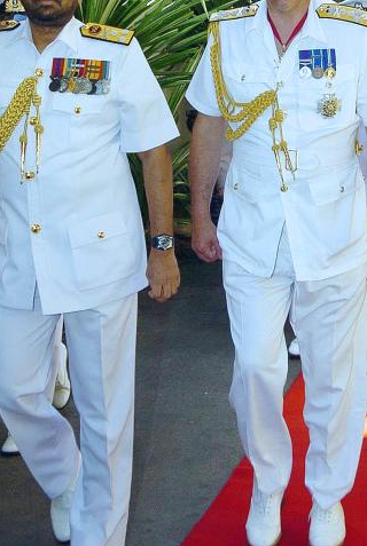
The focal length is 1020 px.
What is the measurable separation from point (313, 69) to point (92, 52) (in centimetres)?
69

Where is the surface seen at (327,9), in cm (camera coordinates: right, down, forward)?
(46, -84, 322)

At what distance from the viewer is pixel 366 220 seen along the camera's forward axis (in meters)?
3.30

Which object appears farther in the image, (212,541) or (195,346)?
(195,346)

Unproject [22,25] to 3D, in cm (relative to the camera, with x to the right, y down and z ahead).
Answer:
(-49, -76, 309)

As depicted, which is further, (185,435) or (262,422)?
(185,435)

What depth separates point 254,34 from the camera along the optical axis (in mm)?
3252

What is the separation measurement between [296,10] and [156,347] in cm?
311

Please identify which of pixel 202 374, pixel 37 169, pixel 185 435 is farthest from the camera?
pixel 202 374

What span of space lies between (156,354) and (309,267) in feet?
9.19

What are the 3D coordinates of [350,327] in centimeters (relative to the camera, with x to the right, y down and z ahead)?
(53, 17, 325)

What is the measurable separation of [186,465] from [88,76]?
5.96 feet

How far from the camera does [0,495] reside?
12.7 ft

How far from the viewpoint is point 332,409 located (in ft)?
10.7

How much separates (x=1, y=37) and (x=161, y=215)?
73 centimetres

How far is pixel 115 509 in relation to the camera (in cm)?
309

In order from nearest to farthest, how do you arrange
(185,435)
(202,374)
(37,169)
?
1. (37,169)
2. (185,435)
3. (202,374)

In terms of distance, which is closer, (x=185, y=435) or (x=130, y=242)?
(x=130, y=242)

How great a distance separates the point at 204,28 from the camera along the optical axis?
284 inches

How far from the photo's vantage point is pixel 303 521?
11.5 ft

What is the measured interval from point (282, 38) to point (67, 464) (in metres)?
1.52

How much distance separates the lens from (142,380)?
17.5 feet

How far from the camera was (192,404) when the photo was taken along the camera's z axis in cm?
491
